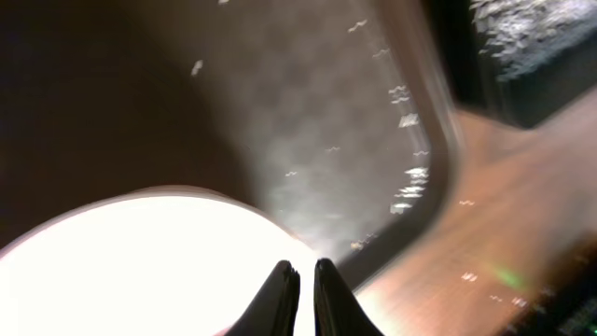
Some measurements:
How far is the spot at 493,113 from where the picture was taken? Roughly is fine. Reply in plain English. The depth is 16 cm.
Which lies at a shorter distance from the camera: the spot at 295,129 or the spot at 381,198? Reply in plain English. The spot at 295,129 is closer.
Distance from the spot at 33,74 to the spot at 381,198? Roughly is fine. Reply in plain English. Somewhere around 17 cm.
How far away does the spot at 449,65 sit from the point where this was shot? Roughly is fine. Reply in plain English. It's about 17 cm away.
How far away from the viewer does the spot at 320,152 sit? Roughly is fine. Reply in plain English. The camera is 16 cm from the spot at 320,152.
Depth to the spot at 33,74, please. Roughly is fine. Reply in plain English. Around 11 cm.
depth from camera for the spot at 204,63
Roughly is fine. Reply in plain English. Estimated at 13 cm.
